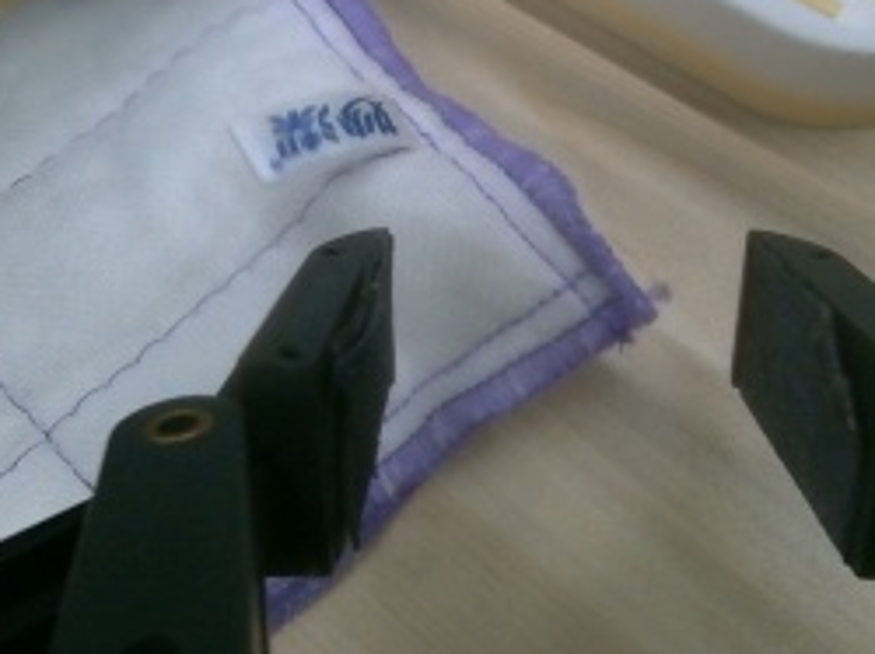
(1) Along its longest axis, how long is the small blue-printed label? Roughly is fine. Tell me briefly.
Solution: 3 cm.
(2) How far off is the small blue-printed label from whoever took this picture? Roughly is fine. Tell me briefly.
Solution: Approximately 13 cm.
